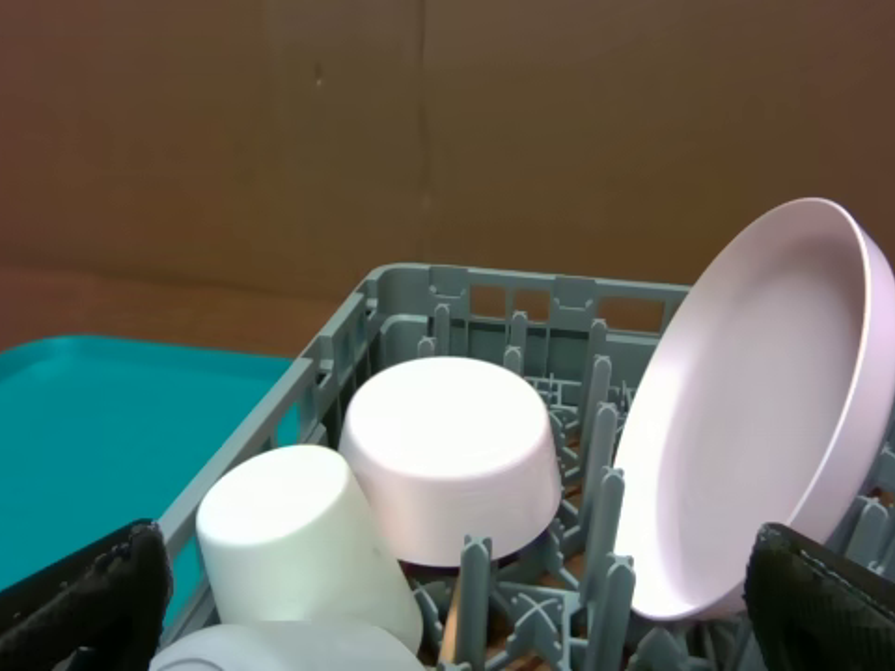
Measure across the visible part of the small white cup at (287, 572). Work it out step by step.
True size ≈ 6.0 cm
Edges: (217, 602), (379, 535)
Size in the image = √((379 − 217)² + (602 − 535)²) = 175 px
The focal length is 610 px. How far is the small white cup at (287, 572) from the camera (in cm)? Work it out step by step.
Depth = focal length × true size / size in the image = 610 × 6.0 / 175 = 20.9 cm
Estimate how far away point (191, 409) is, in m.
0.463
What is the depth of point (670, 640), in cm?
24.5
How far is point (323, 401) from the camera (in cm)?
35.1
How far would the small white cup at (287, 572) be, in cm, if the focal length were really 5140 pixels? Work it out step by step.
Depth = focal length × true size / size in the image = 5140 × 6.0 / 175 = 176.2 cm
